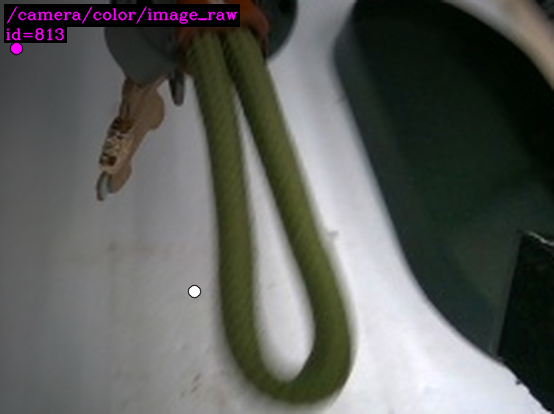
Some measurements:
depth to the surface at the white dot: 24.8 centimetres.
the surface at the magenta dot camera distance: 30.0 centimetres.
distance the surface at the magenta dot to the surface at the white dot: 18.4 centimetres.
